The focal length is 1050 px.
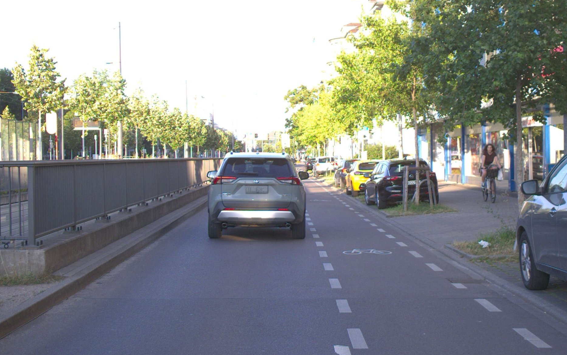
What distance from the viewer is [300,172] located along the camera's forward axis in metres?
18.9

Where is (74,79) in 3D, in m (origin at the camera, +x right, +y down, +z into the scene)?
(-8.60, -3.99, 43.14)

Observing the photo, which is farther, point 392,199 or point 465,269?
point 392,199

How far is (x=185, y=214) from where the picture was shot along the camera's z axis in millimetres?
25664

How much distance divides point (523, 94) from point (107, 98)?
3763 cm

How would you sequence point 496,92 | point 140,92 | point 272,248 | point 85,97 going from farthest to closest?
1. point 140,92
2. point 85,97
3. point 272,248
4. point 496,92

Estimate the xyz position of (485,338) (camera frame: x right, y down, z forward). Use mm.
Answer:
(1771, 1402, 9187)

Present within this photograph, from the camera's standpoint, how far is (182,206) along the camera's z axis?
26488 mm

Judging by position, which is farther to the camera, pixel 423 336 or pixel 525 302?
pixel 525 302

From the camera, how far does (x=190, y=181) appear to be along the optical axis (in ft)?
99.6

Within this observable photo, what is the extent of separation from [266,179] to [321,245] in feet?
5.30

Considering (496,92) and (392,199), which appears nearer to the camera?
(496,92)

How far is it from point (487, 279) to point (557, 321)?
141 inches

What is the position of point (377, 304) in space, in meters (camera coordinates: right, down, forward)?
(1.02, 1.37, 11.40)

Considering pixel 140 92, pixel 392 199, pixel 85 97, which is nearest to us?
pixel 392 199

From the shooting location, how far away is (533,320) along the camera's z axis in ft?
33.7

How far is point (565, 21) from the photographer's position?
16.6m

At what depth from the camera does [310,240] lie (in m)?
19.5

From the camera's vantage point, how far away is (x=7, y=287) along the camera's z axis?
1185 centimetres

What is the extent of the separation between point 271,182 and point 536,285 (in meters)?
7.70

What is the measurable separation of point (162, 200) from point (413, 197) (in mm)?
8070

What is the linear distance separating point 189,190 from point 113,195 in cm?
1266

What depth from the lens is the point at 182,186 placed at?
28.2 metres
